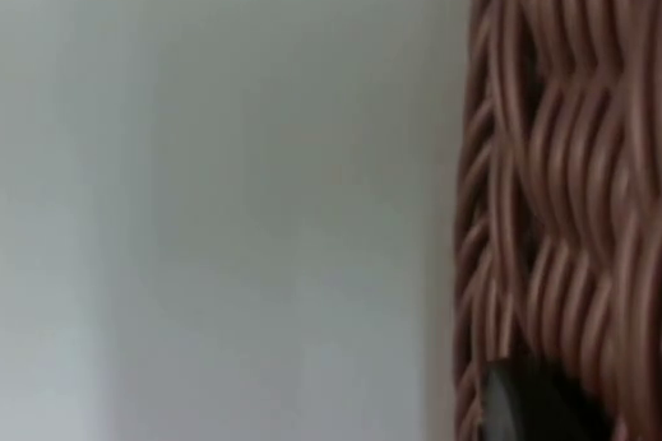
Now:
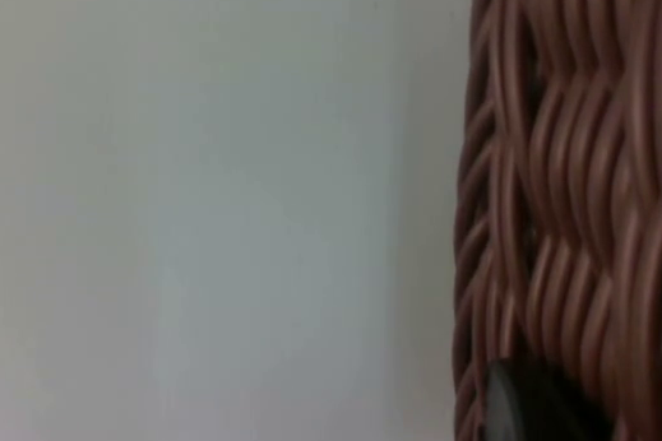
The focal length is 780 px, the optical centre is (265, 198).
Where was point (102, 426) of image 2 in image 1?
out of view
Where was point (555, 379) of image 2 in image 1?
on the gripper
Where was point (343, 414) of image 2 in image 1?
out of view
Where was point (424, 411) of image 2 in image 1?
out of view
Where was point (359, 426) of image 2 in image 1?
out of view
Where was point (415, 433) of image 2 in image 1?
out of view
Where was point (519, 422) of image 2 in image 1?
on the gripper
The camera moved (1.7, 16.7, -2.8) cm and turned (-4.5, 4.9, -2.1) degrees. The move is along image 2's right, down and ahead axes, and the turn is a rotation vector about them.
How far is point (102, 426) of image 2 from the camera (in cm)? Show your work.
In image 1: out of view, so can't triangulate
Depth ≈ 26.2 cm
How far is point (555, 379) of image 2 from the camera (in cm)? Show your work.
In image 1: it moves with the camera, so can't triangulate
Depth ≈ 13.0 cm
